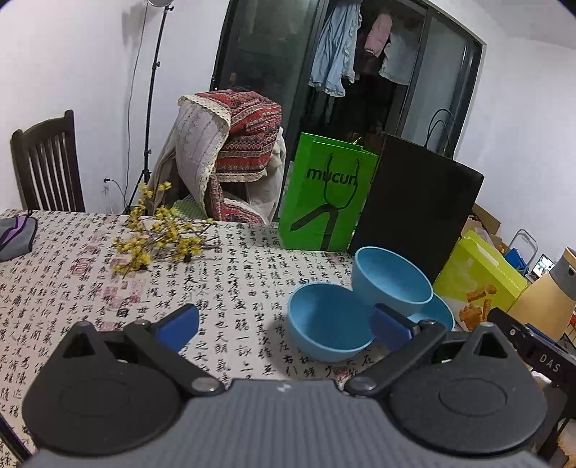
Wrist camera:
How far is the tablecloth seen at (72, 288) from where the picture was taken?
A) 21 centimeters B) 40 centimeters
B
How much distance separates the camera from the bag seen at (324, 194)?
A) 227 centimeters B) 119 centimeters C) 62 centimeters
C
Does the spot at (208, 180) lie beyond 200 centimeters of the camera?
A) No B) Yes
A
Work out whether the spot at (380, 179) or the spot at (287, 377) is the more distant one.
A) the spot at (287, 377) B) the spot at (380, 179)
B
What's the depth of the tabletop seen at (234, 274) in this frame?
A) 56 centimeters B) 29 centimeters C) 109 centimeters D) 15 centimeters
A
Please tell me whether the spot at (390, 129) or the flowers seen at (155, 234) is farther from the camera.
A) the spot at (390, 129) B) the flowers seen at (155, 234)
A
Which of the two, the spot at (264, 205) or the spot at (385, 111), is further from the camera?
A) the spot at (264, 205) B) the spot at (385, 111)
B
